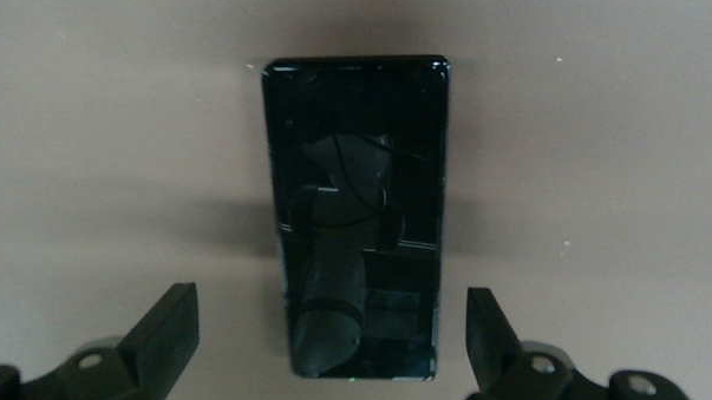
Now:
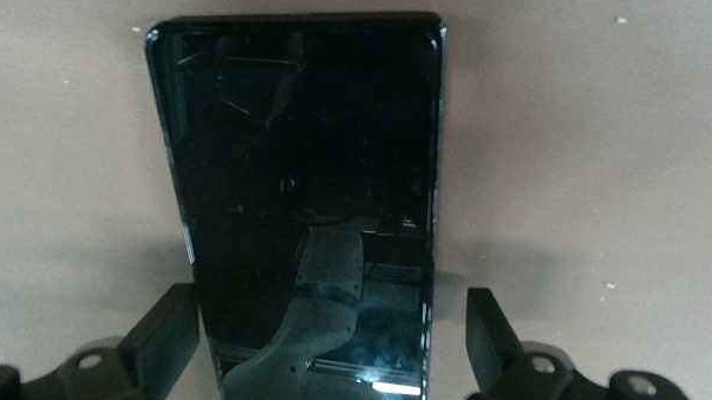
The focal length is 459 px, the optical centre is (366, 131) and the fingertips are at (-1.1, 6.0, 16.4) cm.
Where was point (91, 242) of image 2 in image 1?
[198, 203]
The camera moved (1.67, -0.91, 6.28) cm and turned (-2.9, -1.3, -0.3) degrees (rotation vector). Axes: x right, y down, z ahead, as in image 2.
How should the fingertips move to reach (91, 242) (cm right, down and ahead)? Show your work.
Same point in image 1: (198, 203)
Lens distortion: small
Corrected for the turn = (198, 203) rotated by (2.9, 1.3, 0.3) degrees = (210, 178)
Disparity in x = 210 - 91 = 119 px
Pixels from centre = 210 - 366 = -156 px
Depth = (focal length * move right - pixels from centre * move ahead) / disparity = (459 * 1.67 - (-156) * 6.28) / 119 = (766.53 - (-979.68)) / 119 = 1746.21 / 119 = 14.7 cm
Right of the camera = (x - centre x) * depth / focal length = (91 - 366) * 14.7 / 459 = -8.8 cm
Down from the camera = (y - centre y) * depth / focal length = (242 - 131) * 14.7 / 459 = 3.6 cm
Offset = (right, down, depth) - fingertips = (-8.8, 3.6, 14.7) - (-1.1, 6.0, 16.4) = (-7.7, -2.4, -1.7) cm
Between the fingers? no
